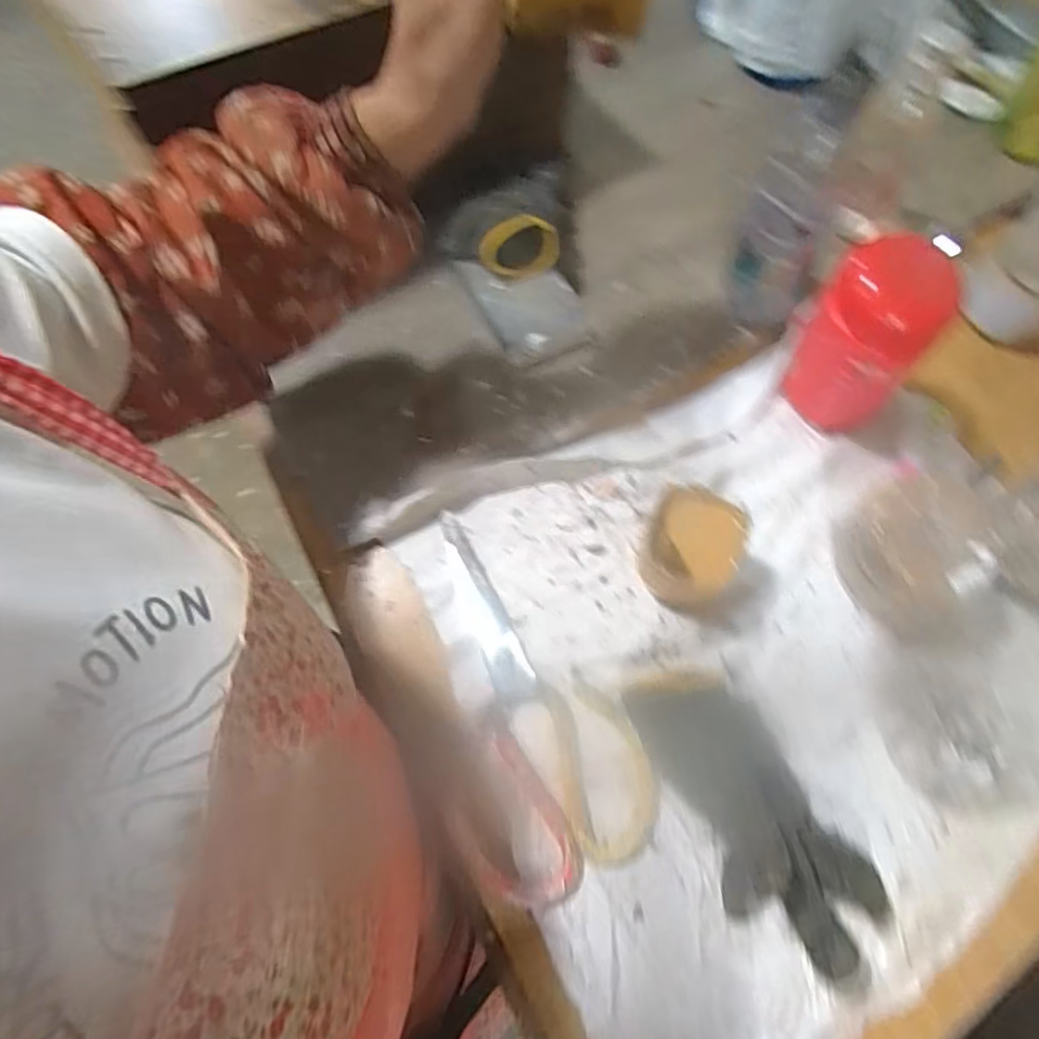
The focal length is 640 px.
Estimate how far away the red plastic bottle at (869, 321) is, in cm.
46.0
